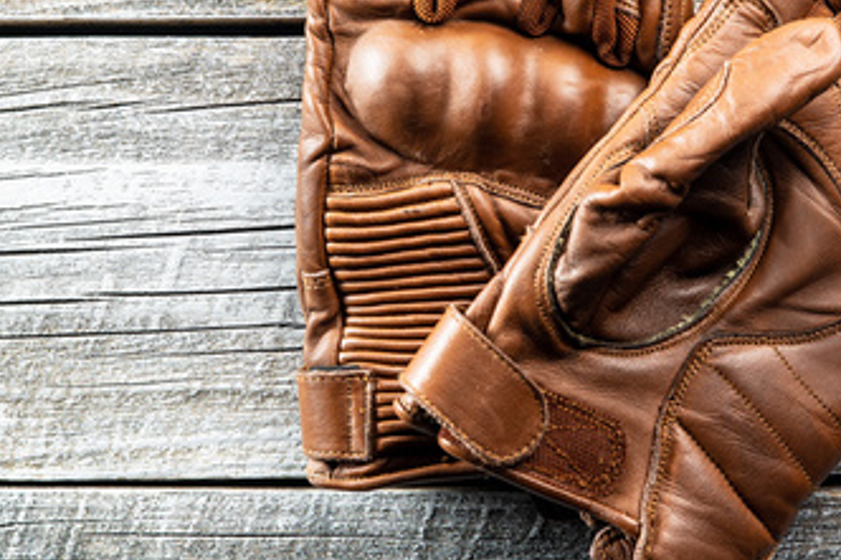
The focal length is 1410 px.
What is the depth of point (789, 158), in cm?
43.1
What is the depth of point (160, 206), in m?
0.48
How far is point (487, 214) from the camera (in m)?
0.45
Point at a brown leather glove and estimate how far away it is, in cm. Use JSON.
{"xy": [773, 229], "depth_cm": 43.3}
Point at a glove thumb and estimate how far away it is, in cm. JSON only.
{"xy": [687, 186], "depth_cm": 39.3}
